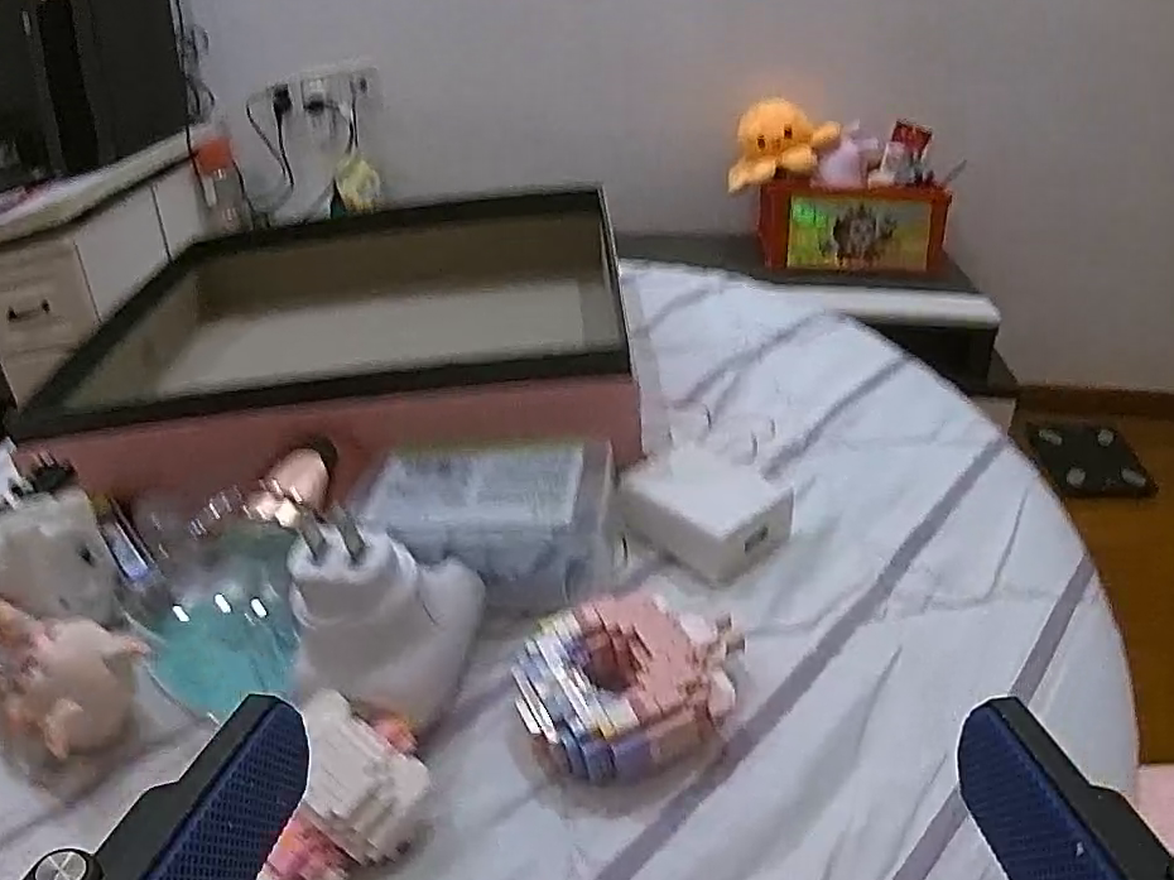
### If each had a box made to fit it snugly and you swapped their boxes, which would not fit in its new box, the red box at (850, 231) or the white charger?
the red box

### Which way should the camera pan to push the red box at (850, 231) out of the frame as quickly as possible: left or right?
left

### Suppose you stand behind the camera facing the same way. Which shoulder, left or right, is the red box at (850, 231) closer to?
right

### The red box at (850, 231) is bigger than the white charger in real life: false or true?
true

